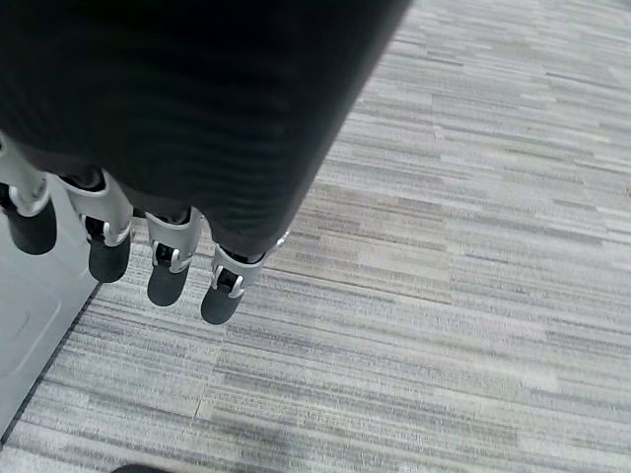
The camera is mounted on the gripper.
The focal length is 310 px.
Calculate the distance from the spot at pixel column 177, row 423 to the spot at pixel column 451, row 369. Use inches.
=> 18.2 in
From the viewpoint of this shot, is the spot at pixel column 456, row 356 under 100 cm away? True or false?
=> true
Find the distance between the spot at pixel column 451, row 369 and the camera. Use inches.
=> 21.4 in
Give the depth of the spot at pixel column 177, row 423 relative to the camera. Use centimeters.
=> 49.5 cm
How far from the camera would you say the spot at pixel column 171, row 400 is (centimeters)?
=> 50.7 cm
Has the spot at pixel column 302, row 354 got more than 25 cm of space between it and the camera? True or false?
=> true
